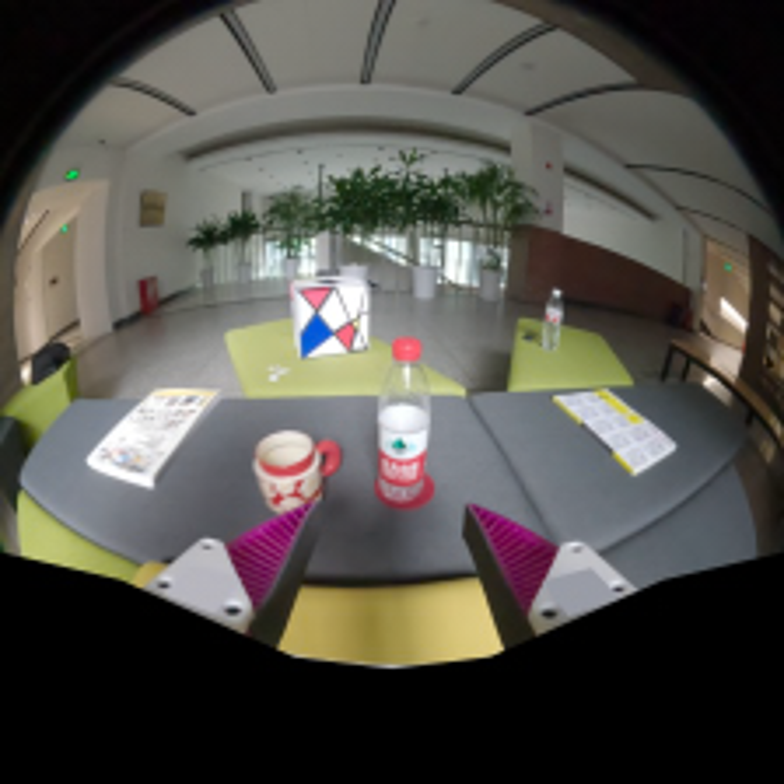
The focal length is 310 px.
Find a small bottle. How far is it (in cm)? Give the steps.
Location: (404, 404)
Edges: (379, 421), (428, 421)
Apparent span = 428 − 379 = 49 px
True span ≈ 5.9 cm
Distance from the camera = focal length × true span ÷ apparent span = 310 × 5.9 ÷ 49 = 37.3 cm
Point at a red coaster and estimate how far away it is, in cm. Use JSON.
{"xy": [428, 488], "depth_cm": 44.4}
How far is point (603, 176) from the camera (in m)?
4.14
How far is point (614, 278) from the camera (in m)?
4.26
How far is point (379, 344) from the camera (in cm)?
98.7
